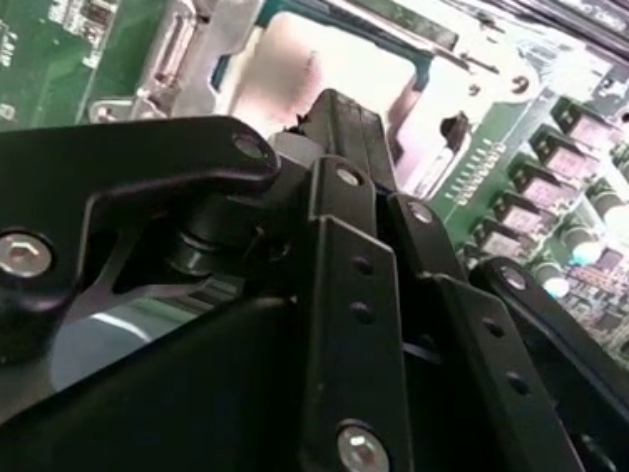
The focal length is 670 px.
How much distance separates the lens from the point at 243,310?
8.8 cm

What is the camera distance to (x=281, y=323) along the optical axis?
0.088m

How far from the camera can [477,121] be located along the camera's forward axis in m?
0.175

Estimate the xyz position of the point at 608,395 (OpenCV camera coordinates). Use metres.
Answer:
(0.045, 0.025, 0.106)

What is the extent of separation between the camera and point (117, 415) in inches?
2.60

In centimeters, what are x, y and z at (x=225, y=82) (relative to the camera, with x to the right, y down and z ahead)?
(-2.3, -3.9, 16.4)

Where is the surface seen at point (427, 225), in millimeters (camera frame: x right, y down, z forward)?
(22, -2, 129)

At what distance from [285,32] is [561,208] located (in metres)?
0.098

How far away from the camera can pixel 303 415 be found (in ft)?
0.225

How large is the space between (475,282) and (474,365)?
0.037 m

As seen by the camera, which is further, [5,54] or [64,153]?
[5,54]

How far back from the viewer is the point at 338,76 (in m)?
0.161

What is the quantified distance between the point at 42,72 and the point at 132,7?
3.2 centimetres

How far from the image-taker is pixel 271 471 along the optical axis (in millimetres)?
69

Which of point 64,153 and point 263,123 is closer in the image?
point 64,153

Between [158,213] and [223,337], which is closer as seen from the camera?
[223,337]

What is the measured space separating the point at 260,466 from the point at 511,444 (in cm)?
2.9

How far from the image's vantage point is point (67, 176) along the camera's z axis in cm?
8.6

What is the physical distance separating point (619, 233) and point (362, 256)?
5.27 inches

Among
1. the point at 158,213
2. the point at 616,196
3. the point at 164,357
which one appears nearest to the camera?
the point at 164,357

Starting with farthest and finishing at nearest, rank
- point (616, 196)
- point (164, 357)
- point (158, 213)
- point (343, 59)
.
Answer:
1. point (616, 196)
2. point (343, 59)
3. point (158, 213)
4. point (164, 357)

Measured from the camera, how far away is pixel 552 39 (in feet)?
0.538

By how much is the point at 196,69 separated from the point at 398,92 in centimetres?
5.1
